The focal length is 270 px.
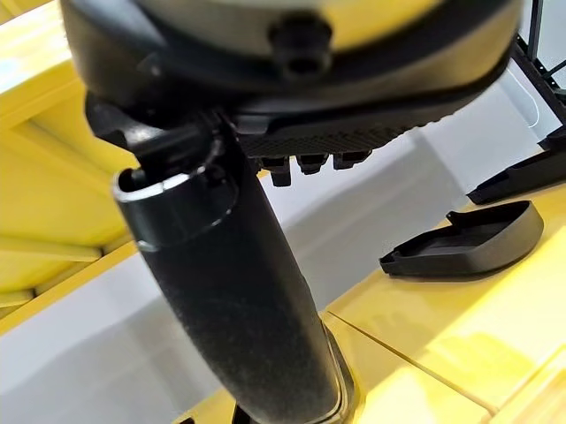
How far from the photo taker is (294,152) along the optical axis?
76 mm

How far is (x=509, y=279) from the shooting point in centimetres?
27.6

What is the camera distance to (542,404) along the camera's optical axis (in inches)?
6.20

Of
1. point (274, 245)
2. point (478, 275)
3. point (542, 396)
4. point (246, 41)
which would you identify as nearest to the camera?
point (246, 41)

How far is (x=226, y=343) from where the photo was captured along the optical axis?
2.56 inches

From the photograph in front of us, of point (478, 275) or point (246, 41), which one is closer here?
point (246, 41)

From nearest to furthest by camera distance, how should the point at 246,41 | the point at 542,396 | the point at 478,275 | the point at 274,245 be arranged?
the point at 246,41
the point at 274,245
the point at 542,396
the point at 478,275

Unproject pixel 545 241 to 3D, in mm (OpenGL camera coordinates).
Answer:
(287, -22, -292)

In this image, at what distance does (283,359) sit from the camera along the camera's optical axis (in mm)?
70

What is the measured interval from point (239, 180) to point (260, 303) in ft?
0.096

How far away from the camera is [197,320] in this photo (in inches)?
2.43

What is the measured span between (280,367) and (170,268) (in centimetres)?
4.0

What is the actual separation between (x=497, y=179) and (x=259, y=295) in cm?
59.4

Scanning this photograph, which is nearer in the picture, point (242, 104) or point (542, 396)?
point (242, 104)

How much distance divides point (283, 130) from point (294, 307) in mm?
43

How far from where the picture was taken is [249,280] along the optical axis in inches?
2.41

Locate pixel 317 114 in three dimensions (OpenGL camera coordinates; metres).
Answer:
(0.008, 0.023, -0.058)

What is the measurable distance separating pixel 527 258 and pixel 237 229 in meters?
0.359

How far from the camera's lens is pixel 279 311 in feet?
0.212

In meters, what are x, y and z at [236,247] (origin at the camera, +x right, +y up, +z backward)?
(-0.010, -0.006, -0.059)

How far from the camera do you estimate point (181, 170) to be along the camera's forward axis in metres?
0.058

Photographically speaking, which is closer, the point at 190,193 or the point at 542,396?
the point at 190,193
